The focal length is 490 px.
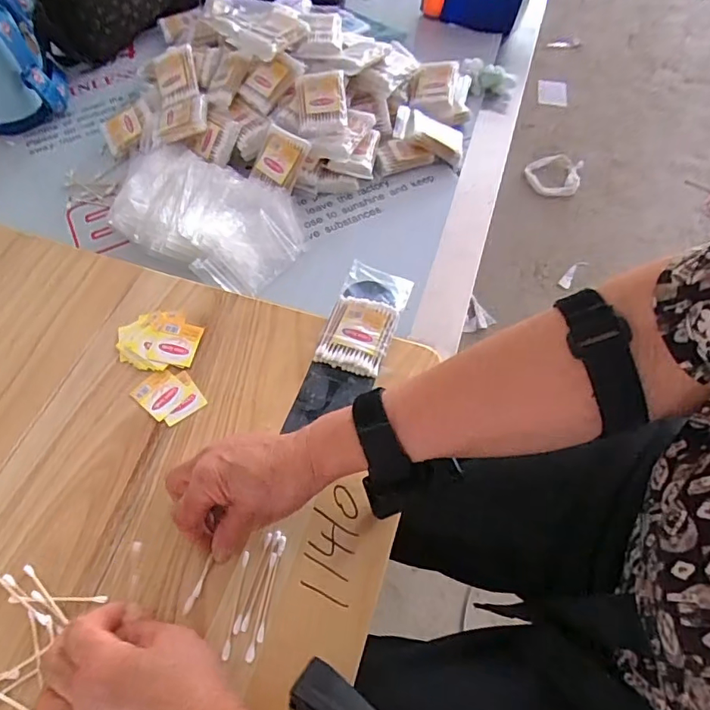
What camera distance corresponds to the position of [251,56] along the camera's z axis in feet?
2.020

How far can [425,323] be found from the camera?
0.540 meters

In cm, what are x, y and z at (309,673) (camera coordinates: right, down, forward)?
(-2.9, 19.5, 29.1)

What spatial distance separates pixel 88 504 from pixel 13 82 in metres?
0.575

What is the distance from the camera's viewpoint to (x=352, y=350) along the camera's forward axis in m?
0.454

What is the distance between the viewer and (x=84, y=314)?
0.471m

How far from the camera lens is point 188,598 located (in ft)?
1.116

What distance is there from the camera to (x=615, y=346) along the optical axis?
27.2 cm

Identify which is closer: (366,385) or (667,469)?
(667,469)

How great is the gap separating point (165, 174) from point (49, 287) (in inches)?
7.91

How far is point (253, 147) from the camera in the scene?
622 millimetres

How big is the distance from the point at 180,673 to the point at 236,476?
0.382 ft

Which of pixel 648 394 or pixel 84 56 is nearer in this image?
pixel 648 394

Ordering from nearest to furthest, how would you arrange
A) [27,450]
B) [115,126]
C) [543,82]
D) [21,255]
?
[27,450]
[21,255]
[115,126]
[543,82]

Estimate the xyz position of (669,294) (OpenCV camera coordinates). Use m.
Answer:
(0.147, -0.028, 0.253)

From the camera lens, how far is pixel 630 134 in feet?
4.999

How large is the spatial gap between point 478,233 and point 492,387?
0.386 meters

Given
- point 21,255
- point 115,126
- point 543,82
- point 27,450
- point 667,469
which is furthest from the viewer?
point 543,82

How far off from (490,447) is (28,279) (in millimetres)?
469

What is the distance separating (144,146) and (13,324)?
0.967 ft

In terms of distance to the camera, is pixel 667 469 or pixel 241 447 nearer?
pixel 667 469

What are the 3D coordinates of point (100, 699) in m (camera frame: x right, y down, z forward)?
(-0.140, 0.189, 0.248)

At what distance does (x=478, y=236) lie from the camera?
63.2 cm
